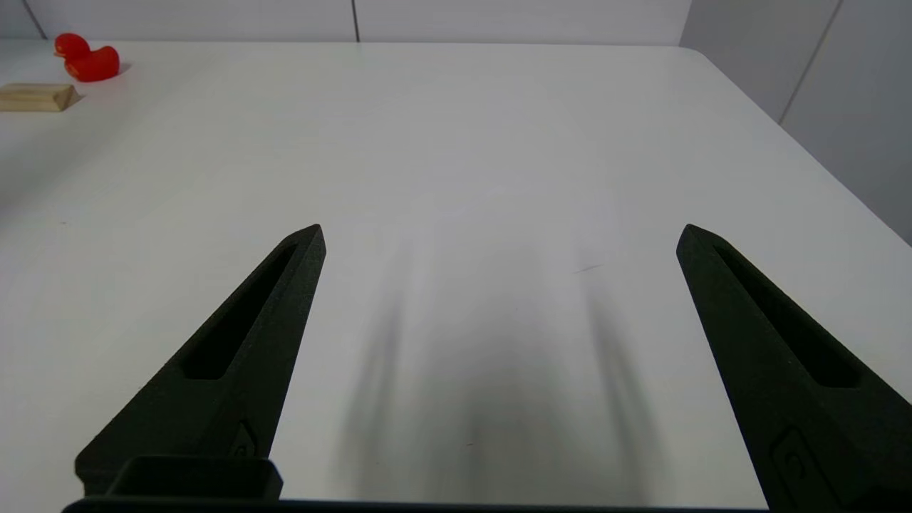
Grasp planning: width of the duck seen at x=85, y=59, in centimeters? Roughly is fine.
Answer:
I'd put it at 4 cm.
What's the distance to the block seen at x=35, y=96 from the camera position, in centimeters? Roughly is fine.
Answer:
The block seen at x=35, y=96 sits about 41 cm away.
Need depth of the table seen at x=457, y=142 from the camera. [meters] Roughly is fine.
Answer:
Around 0.39 m.
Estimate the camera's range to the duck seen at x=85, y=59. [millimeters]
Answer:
Maybe 445 mm.
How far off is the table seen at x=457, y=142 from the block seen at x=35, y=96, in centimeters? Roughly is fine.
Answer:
Best guess: 38 cm.
